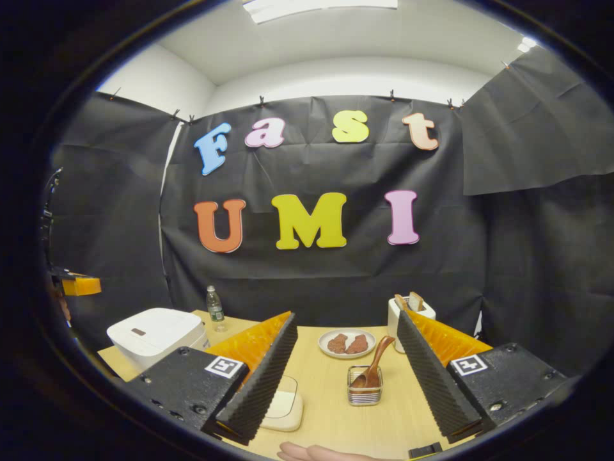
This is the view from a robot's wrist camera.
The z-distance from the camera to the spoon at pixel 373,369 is 0.339 m.
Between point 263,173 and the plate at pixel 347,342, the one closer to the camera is the plate at pixel 347,342.
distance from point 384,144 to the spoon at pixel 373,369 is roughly 1.142 m
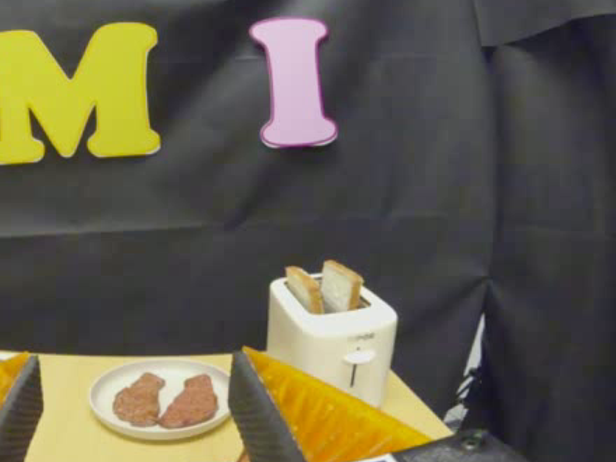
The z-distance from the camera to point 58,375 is 0.577 m.
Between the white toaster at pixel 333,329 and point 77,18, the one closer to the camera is the white toaster at pixel 333,329.
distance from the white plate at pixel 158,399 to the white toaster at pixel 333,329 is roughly 0.255 m
